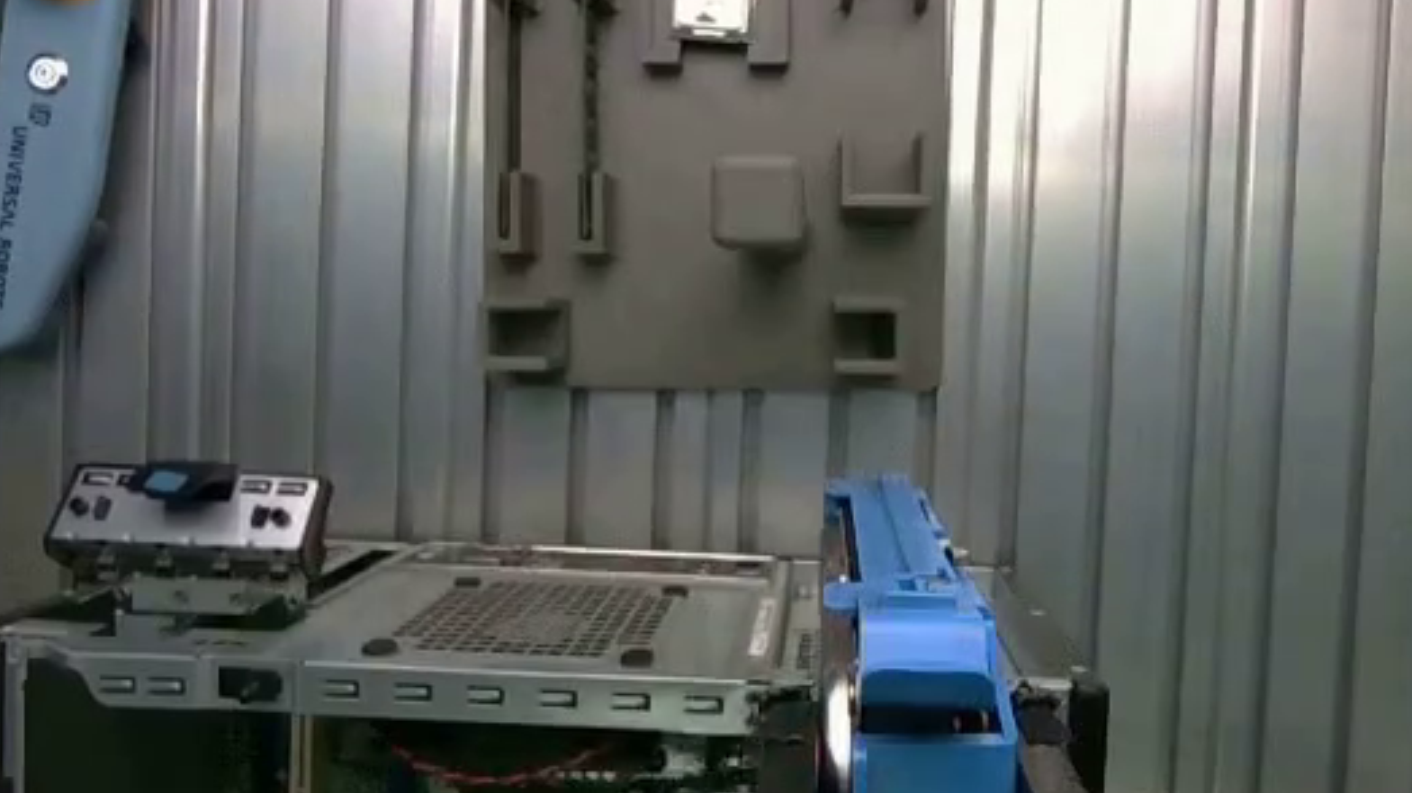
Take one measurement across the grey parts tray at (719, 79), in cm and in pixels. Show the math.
Actual span ≈ 20.3 cm
Edge pixels: (487, 144), (946, 148)
Span in the image = √((946 - 487)² + (148 - 144)²) = 459 px
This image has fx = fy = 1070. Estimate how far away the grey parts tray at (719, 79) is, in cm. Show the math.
Distance = focal length × actual span / span in the image = 1070 × 20.3 / 459 = 47.3 cm
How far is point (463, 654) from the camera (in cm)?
33.0
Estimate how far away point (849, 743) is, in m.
0.139
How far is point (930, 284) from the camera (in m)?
0.479
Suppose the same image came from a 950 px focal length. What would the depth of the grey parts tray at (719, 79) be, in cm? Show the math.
Distance = focal length × actual span / span in the image = 950 × 20.3 / 459 = 42.0 cm
